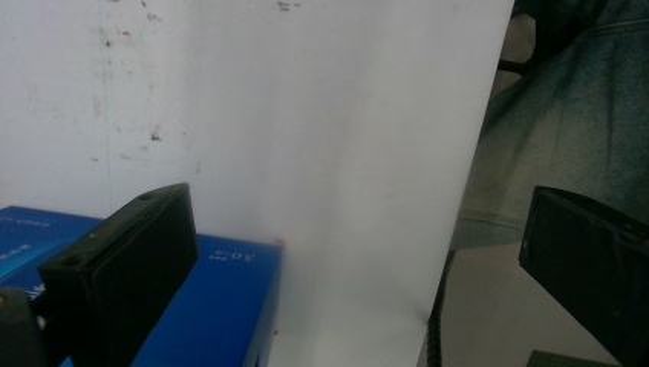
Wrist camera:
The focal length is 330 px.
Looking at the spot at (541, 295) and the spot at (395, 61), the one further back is the spot at (541, 295).
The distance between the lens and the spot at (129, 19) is 243 mm.
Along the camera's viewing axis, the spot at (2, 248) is 227 mm out.
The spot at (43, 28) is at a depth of 247 mm.
